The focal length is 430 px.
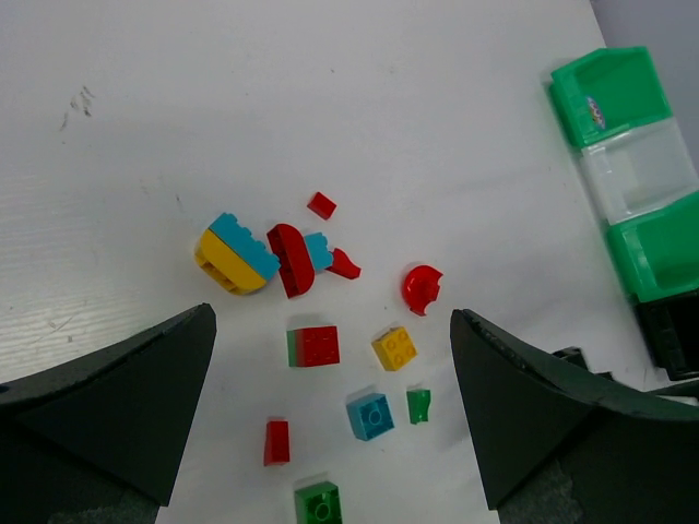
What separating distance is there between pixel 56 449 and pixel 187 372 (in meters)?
0.056

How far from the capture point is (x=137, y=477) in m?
0.098

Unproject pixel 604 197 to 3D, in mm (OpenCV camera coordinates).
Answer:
(373, -98, 616)

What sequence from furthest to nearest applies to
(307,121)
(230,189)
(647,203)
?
(647,203), (307,121), (230,189)

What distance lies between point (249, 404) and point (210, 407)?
0.104ft

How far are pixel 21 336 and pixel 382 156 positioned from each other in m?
0.362

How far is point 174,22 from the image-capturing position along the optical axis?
1.272 ft

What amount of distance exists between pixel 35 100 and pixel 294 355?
0.283m

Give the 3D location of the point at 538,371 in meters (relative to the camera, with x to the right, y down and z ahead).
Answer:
(0.040, 0.023, 0.090)

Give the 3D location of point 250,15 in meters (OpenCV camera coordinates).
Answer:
(-0.098, -0.251, 0.428)

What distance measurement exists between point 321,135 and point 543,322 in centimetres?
36.0

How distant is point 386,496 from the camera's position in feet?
1.294

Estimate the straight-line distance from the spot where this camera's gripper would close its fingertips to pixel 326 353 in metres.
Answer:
0.213

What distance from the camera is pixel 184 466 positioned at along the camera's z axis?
0.321 m

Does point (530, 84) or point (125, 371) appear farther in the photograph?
point (530, 84)

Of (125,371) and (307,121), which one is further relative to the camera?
(307,121)

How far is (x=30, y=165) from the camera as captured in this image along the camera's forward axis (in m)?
0.312

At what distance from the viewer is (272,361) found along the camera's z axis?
370 millimetres

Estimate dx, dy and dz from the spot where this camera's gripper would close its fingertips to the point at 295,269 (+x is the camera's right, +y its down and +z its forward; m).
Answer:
(-0.039, -0.014, 0.214)

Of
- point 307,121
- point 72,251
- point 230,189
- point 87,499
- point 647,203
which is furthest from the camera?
point 647,203

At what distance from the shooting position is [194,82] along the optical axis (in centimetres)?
38.6

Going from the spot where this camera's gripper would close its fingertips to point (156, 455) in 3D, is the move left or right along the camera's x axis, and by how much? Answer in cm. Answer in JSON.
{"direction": "left", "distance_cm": 4.3}

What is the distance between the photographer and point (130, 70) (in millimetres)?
361

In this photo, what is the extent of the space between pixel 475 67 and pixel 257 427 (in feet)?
1.733

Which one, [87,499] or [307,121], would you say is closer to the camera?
[87,499]

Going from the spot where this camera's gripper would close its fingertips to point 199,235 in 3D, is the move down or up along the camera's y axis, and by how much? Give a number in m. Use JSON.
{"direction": "up", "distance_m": 0.043}

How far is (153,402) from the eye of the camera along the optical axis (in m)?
0.106
